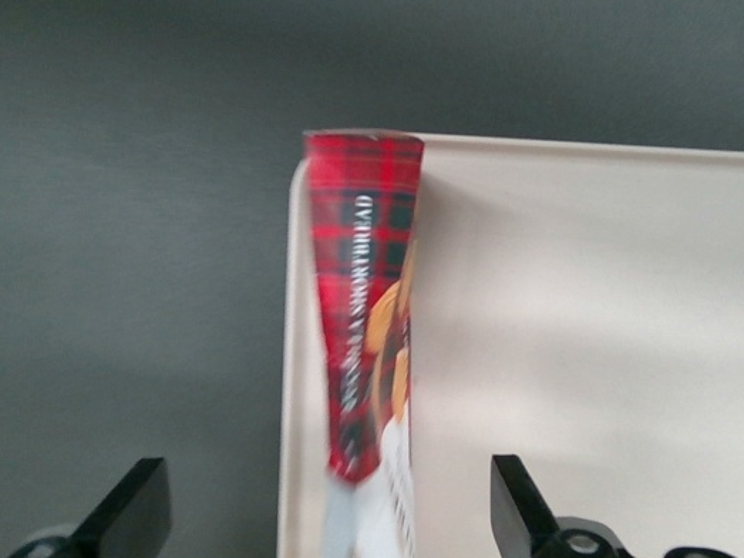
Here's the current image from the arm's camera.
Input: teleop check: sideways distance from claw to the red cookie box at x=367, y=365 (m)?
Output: 0.013 m to the right
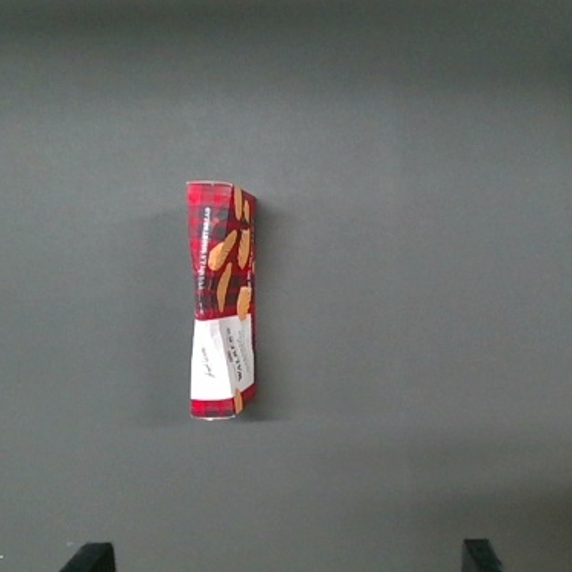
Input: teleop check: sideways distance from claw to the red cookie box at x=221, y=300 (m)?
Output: 0.085 m to the left
